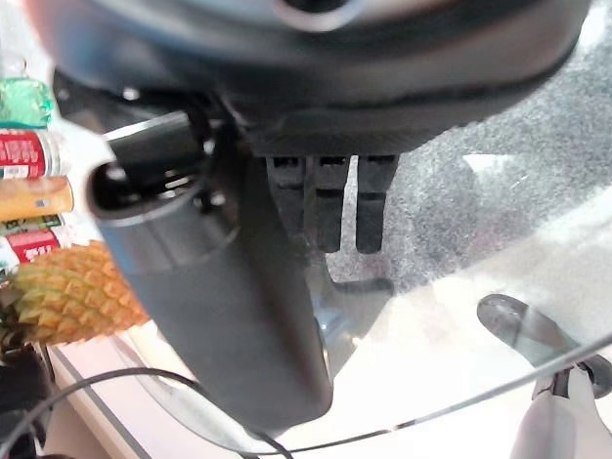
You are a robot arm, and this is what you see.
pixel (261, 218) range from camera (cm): 6
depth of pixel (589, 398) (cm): 35
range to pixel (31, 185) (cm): 38
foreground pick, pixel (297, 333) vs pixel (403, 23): pixel (403, 23)
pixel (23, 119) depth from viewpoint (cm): 37
